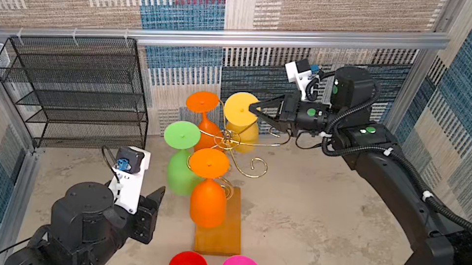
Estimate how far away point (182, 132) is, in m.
0.767
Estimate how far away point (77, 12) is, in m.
0.932
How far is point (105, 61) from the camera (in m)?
1.040
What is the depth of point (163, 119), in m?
1.226
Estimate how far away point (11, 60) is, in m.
0.952
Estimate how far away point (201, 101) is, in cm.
84.5
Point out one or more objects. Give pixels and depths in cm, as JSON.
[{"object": "black mesh shelf", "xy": [70, 84], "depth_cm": 110.8}]
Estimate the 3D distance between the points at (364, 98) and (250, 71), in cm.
50.4
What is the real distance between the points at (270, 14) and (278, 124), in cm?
38.7
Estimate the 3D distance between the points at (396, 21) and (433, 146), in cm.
35.6
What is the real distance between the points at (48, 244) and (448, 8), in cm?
106.7
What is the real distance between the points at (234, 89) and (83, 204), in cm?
81.1
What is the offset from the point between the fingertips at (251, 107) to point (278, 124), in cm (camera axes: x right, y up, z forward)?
4.6, -4.2, -4.6
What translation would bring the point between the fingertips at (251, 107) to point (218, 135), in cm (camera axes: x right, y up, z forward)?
-6.6, -5.7, 1.6
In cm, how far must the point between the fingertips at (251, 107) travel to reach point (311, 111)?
12.6
